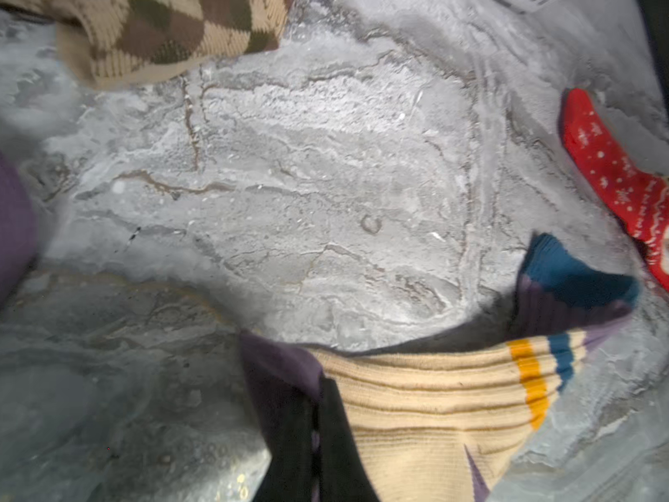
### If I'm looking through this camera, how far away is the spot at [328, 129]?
0.160 m

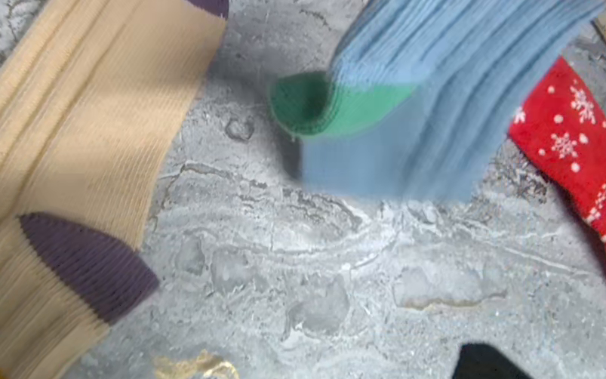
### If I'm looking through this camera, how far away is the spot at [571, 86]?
0.341 m

